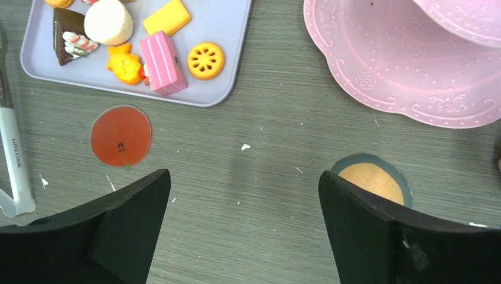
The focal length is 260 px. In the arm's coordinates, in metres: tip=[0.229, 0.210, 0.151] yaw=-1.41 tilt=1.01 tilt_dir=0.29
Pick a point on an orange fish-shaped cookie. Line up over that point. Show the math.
Orange fish-shaped cookie: pixel (124, 65)
Going straight down, the gripper lands at: (270, 176)
Error right in the image ≈ -0.173 m
Error up in the image ≈ 0.133 m
Image right, in the arm's axes = (cos(yaw), sin(yaw)) = (cos(-1.41), sin(-1.41)) = (0.160, -0.987)
Image up, in the arm's axes = (-sin(yaw), cos(yaw)) = (0.987, 0.160)
Move = error right · image right + error up · image up = -0.173 · (0.160, -0.987) + 0.133 · (0.987, 0.160) = (0.104, 0.192) m
Goal = tip + move = (0.229, 0.210) + (0.104, 0.192) = (0.333, 0.402) m
Length of the move = √(0.104² + 0.192²) = 0.218 m
Lined up before the move (within 0.02 m)? 0.218 ≥ 0.02, so no
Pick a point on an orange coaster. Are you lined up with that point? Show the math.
Orange coaster: pixel (120, 134)
Going straight down, the gripper lands at: (270, 176)
Error right in the image ≈ -0.190 m
Error up in the image ≈ 0.053 m
Image right, in the arm's axes = (cos(yaw), sin(yaw)) = (cos(-1.41), sin(-1.41)) = (0.160, -0.987)
Image up, in the arm's axes = (-sin(yaw), cos(yaw)) = (0.987, 0.160)
Move = error right · image right + error up · image up = -0.190 · (0.160, -0.987) + 0.053 · (0.987, 0.160) = (0.022, 0.196) m
Goal = tip + move = (0.229, 0.210) + (0.022, 0.196) = (0.251, 0.406) m
Length of the move = √(0.022² + 0.196²) = 0.197 m
Lined up (within 0.02 m)? 0.197 ≥ 0.02, so no
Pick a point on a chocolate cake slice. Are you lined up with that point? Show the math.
Chocolate cake slice: pixel (74, 45)
Going straight down, the gripper lands at: (270, 176)
Error right in the image ≈ -0.237 m
Error up in the image ≈ 0.161 m
Image right, in the arm's axes = (cos(yaw), sin(yaw)) = (cos(-1.41), sin(-1.41)) = (0.160, -0.987)
Image up, in the arm's axes = (-sin(yaw), cos(yaw)) = (0.987, 0.160)
Move = error right · image right + error up · image up = -0.237 · (0.160, -0.987) + 0.161 · (0.987, 0.160) = (0.121, 0.260) m
Goal = tip + move = (0.229, 0.210) + (0.121, 0.260) = (0.350, 0.470) m
Length of the move = √(0.121² + 0.260²) = 0.287 m
Lined up (within 0.02 m)? 0.287 ≥ 0.02, so no
